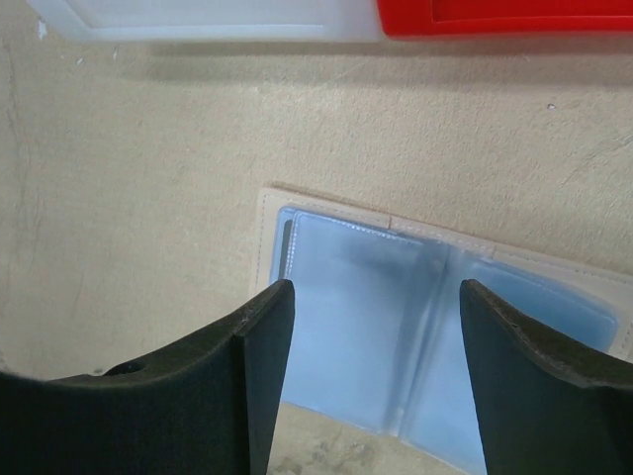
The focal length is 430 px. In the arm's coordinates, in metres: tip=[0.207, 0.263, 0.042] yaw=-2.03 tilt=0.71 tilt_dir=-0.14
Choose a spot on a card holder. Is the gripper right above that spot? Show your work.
Card holder: at (369, 297)
Going straight down, the gripper lands at: (397, 264)
Offset right in the picture ≈ -0.013 m
Offset up in the picture ≈ -0.015 m
Picture right, in the arm's axes = (cos(yaw), sin(yaw)) = (cos(-2.03), sin(-2.03)) = (-0.443, -0.896)
Picture up, in the arm's axes = (-sin(yaw), cos(yaw)) = (0.896, -0.443)
Move = offset right × picture right + offset up × picture up = -0.013 × (-0.443, -0.896) + (-0.015) × (0.896, -0.443) = (-0.008, 0.018) m
Goal = tip + move = (0.207, 0.263) + (-0.008, 0.018) = (0.199, 0.281) m
Distance to move = √((-0.008)² + 0.018²) = 0.01970 m
Lined up (within 0.02 m)? 0.01970 < 0.02, so yes
